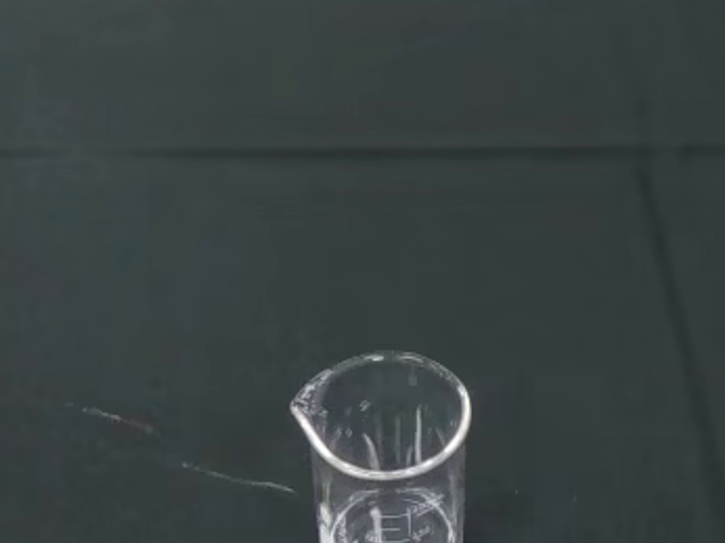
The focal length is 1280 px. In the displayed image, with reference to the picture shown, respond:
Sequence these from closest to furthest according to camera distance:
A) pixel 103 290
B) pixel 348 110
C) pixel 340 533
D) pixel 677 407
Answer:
pixel 340 533
pixel 677 407
pixel 103 290
pixel 348 110

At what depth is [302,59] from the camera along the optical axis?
0.871 meters

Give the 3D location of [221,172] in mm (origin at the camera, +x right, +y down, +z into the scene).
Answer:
(-85, -60, 784)

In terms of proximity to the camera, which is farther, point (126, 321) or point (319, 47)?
point (319, 47)

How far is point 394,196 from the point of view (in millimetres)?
765

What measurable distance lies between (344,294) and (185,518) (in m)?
0.158

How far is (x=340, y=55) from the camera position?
2.867ft

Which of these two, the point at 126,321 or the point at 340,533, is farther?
the point at 126,321

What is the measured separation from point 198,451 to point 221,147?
0.236 meters

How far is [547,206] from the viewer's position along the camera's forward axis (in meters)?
0.754

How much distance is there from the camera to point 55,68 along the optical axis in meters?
0.868

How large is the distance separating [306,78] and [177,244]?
0.574ft

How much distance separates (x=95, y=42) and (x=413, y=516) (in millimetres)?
486

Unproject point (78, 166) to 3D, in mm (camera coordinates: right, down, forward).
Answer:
(-171, -64, 793)

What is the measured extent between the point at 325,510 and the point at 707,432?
20.4 centimetres

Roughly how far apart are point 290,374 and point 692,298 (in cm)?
22.3

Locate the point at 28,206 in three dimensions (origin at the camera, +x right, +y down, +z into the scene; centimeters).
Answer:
(-19.3, -3.9, 76.6)

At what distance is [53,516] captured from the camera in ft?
2.000

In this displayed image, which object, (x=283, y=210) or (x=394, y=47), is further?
(x=394, y=47)

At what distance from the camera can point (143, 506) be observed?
611mm

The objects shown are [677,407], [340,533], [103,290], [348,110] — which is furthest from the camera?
[348,110]

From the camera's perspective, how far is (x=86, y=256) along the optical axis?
0.734 meters

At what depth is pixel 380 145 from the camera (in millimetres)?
801
